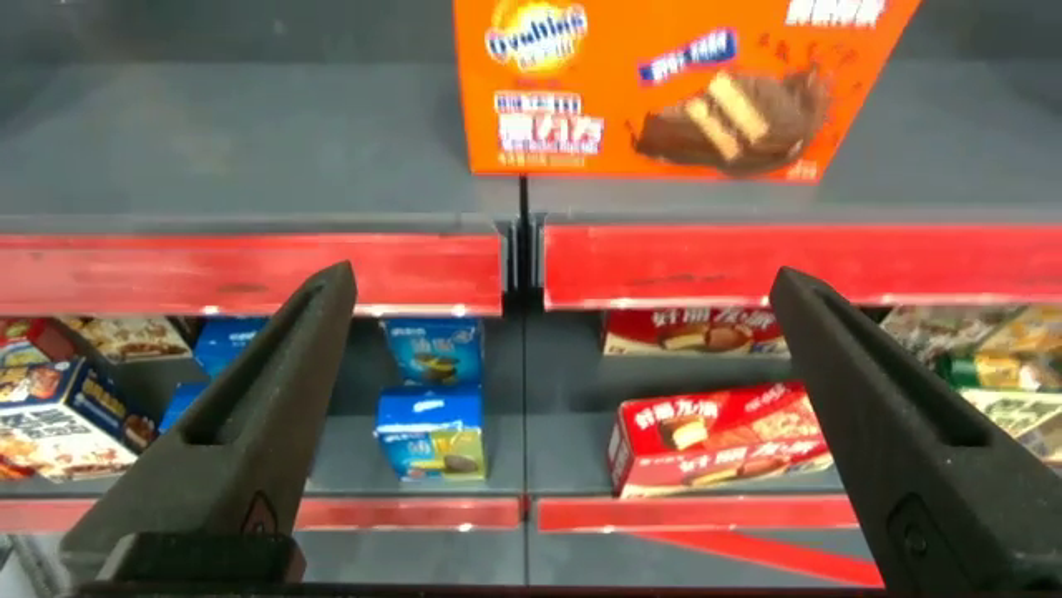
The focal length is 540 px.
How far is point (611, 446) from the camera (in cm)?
58.5
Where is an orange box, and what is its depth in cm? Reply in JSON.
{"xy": [681, 83], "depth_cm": 24.6}
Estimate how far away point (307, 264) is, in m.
0.271
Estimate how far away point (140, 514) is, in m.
0.066
